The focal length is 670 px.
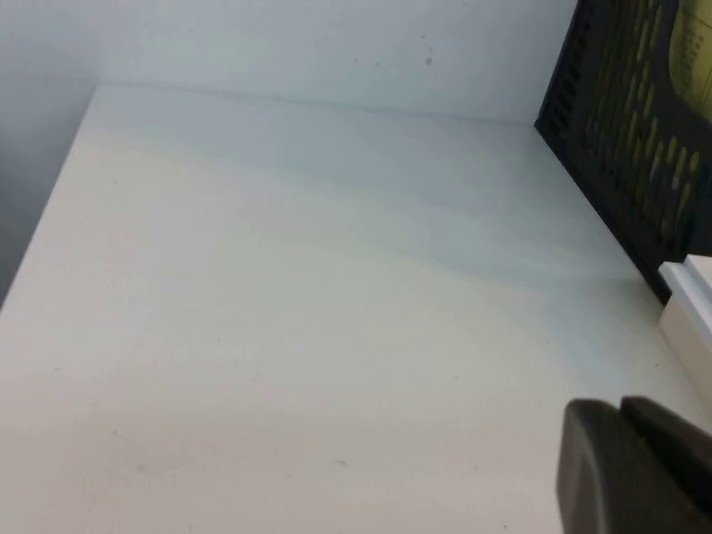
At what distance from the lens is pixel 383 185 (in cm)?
53.6

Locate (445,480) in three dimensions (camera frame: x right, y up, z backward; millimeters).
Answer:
(42, -88, -301)

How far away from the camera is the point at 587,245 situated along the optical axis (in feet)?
1.67

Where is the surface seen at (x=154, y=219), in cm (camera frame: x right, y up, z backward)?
(-12.7, 4.0, -43.6)

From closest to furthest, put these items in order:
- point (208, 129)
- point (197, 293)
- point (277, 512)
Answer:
point (277, 512), point (197, 293), point (208, 129)

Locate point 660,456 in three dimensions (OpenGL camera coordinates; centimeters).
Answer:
(4.1, -2.3, -9.0)

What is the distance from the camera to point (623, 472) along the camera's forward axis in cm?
8.6

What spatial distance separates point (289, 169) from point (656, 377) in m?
0.30

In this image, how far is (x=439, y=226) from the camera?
497 millimetres

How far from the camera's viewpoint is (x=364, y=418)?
12.68 inches

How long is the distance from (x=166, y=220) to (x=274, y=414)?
180mm

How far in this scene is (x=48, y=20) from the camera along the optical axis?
565 millimetres

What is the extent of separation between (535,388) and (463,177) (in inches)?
10.10

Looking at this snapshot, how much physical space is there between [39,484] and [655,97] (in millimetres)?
466

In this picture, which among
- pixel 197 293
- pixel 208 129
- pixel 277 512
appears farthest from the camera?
pixel 208 129

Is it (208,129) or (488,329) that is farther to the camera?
(208,129)

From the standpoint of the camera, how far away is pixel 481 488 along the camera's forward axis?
301 mm

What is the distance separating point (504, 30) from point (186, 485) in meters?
0.52

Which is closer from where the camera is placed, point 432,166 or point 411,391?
point 411,391

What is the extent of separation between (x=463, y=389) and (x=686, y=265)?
0.16m

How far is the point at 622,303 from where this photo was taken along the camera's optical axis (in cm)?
44.9

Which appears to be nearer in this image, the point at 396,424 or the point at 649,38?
the point at 396,424

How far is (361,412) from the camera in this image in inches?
12.83
